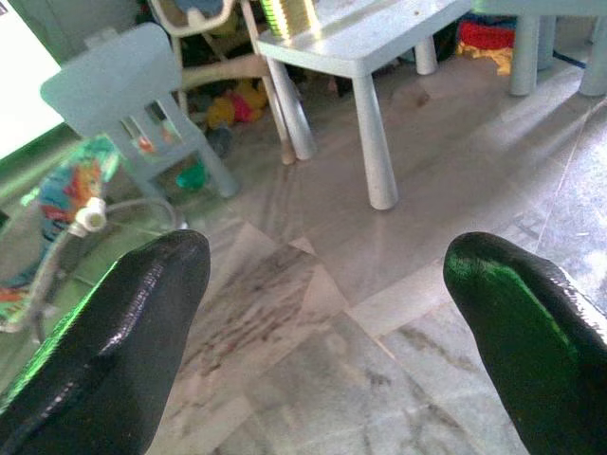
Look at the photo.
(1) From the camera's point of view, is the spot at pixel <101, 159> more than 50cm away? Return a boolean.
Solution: true
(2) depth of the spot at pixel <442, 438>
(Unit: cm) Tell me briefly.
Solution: Close to 70.8cm.
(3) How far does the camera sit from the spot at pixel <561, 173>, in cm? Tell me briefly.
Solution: The depth is 100.9cm.
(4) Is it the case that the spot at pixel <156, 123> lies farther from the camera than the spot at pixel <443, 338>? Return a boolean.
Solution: true
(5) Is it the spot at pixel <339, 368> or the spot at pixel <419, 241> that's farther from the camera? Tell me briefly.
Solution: The spot at pixel <419, 241> is farther.
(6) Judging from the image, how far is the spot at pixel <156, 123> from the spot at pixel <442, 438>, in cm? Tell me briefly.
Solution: Estimated: 111.2cm.
